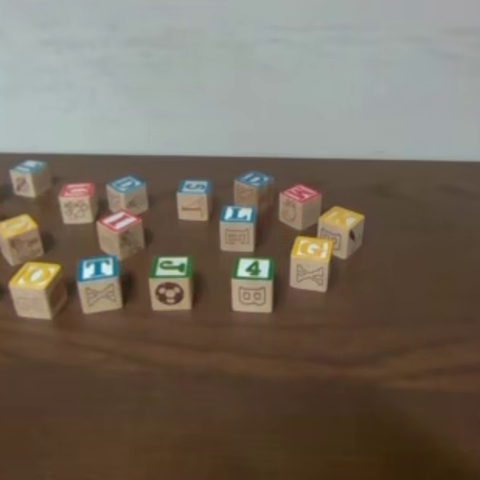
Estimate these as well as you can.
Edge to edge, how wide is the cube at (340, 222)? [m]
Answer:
0.037
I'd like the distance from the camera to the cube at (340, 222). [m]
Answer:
0.431
